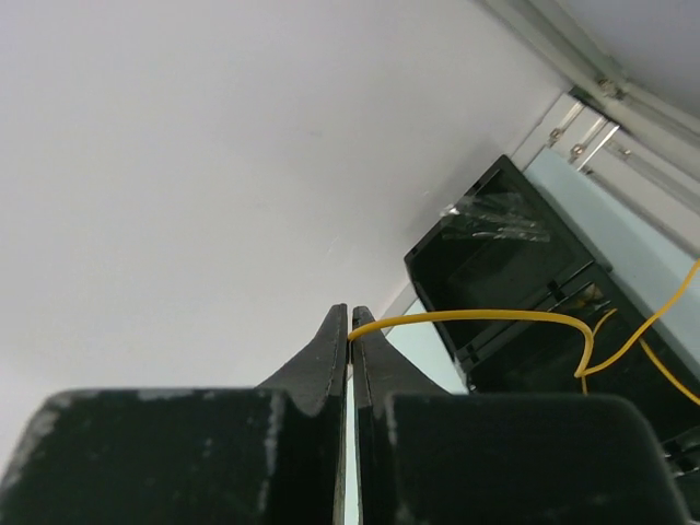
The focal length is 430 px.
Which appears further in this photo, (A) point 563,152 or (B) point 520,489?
(A) point 563,152

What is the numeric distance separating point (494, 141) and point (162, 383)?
0.45m

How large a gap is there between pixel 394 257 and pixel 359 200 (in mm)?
109

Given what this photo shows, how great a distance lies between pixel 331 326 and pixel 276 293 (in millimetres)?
345

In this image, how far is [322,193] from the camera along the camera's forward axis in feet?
1.27

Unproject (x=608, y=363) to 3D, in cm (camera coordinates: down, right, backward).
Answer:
(7.9, 20.3, -34.0)

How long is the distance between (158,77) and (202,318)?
24.3 cm

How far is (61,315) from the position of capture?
360mm

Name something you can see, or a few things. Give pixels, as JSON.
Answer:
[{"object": "yellow-orange cable", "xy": [481, 315]}]

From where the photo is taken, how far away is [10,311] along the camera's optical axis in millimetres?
337

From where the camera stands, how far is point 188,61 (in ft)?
0.87

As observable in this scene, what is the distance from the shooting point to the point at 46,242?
1.016 ft

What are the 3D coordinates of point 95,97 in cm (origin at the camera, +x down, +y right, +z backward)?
(-10.3, -15.9, -25.9)

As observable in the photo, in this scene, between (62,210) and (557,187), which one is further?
(557,187)

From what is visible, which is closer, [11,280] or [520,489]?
[520,489]

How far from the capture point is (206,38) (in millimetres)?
262

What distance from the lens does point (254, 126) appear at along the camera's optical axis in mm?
315

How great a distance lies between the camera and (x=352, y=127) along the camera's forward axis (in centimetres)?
35.2
